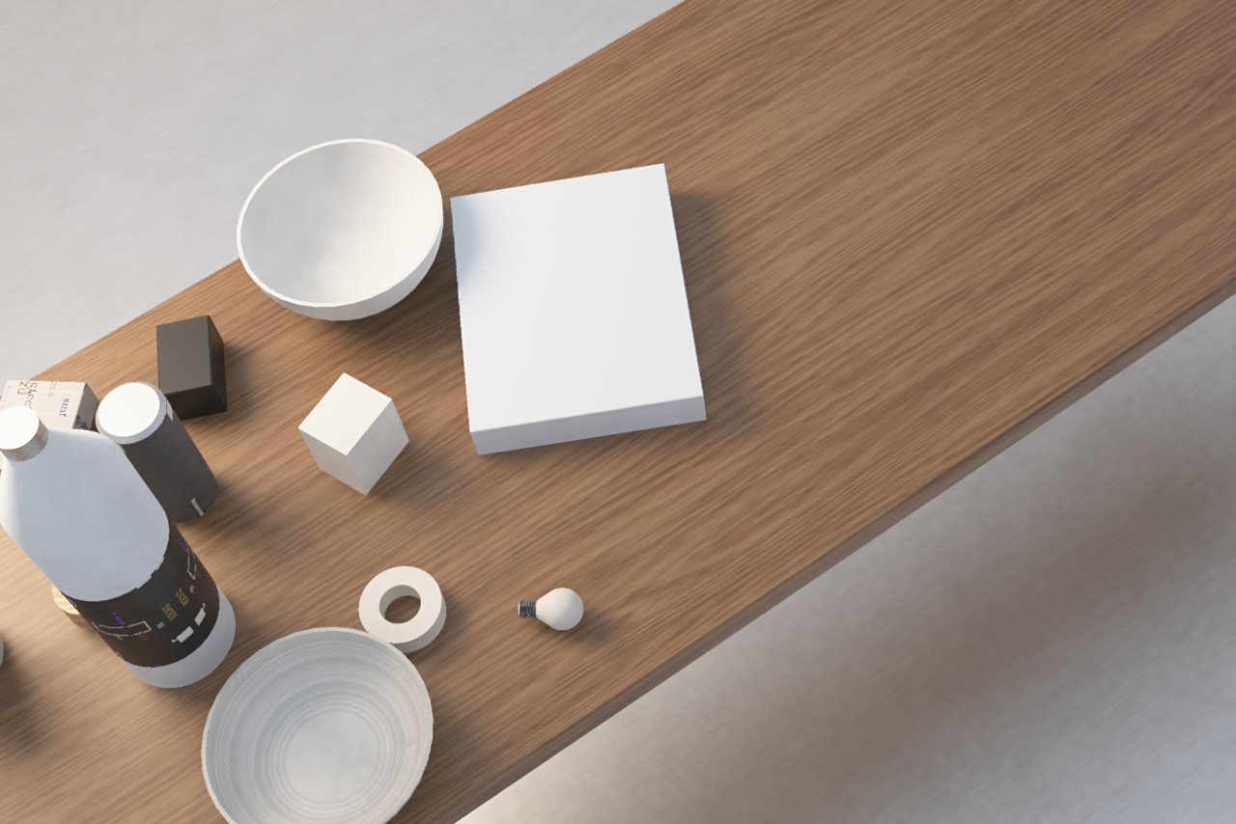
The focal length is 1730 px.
Compare the depth of the bottle at x=111, y=550 and pixel x=833, y=328; which is closer to the camera?
Answer: the bottle at x=111, y=550
Compare the depth of the bowl at x=342, y=229 and pixel x=27, y=294; which is closer to the camera?
Answer: the bowl at x=342, y=229
Compare the depth of pixel x=576, y=755 and pixel x=70, y=463; which is closer to the camera?
Answer: pixel x=70, y=463
